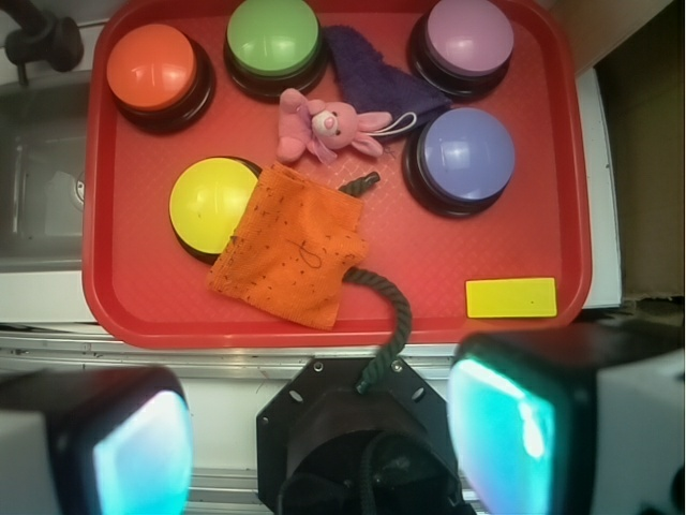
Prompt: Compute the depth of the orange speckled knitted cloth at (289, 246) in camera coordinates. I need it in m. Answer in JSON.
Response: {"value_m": 0.26}

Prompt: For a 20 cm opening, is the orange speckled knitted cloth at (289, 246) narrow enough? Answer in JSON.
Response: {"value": true}

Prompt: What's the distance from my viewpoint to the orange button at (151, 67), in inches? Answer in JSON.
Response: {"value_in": 10}

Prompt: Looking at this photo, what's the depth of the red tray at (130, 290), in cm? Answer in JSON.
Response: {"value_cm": 28}

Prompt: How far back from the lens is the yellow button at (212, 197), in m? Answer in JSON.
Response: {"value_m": 0.25}

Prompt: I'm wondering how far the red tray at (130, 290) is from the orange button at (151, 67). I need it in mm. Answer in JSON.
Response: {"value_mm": 174}

